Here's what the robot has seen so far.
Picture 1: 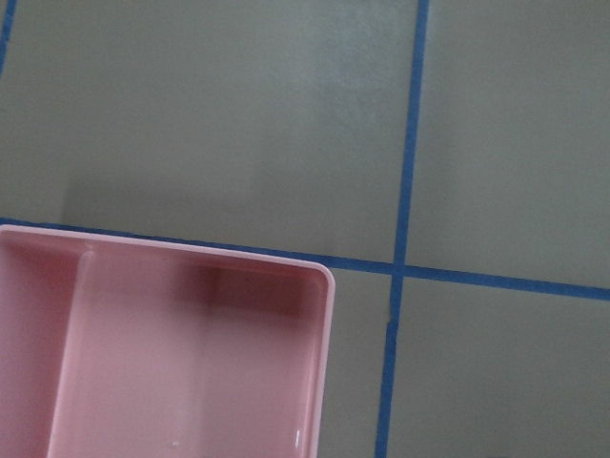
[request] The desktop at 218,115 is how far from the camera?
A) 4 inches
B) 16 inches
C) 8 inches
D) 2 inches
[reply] B
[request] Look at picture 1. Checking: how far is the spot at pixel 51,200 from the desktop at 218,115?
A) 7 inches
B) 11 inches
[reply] A
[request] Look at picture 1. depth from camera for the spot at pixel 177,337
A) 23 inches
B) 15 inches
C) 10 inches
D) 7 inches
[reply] B
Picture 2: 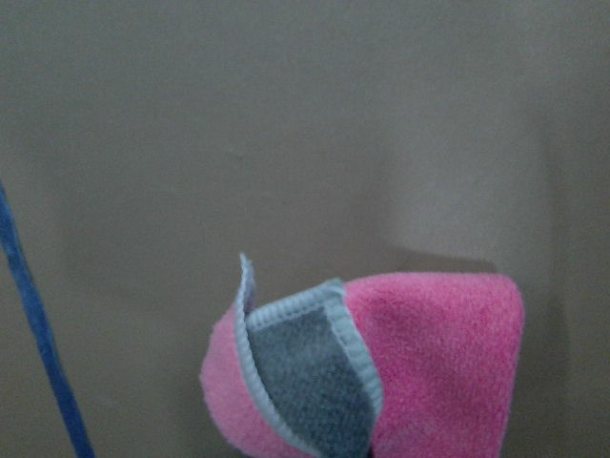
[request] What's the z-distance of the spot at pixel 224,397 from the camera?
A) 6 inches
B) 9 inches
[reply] A
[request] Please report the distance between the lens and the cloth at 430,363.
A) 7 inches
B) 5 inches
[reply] A
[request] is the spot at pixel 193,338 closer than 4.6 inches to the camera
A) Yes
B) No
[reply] B
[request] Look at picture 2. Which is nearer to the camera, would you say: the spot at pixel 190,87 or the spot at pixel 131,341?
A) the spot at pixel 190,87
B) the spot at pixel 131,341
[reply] A
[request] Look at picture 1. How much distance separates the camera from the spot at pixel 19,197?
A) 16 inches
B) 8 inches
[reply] A
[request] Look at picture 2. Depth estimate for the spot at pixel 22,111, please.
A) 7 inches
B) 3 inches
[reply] A
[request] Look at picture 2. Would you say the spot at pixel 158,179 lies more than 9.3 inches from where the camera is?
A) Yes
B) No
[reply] B
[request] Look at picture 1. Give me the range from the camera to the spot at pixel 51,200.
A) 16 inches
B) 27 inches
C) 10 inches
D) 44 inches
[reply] A
